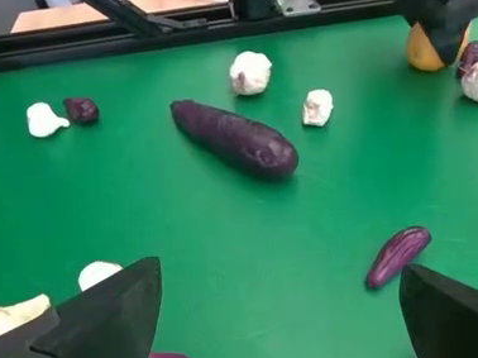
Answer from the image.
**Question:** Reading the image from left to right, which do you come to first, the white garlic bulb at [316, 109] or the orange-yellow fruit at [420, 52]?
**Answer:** the white garlic bulb

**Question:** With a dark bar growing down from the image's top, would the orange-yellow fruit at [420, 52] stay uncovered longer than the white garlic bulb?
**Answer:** no

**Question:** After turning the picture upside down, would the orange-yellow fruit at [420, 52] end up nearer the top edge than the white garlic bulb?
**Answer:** no

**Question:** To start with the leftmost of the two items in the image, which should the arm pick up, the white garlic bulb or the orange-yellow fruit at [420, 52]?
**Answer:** the white garlic bulb

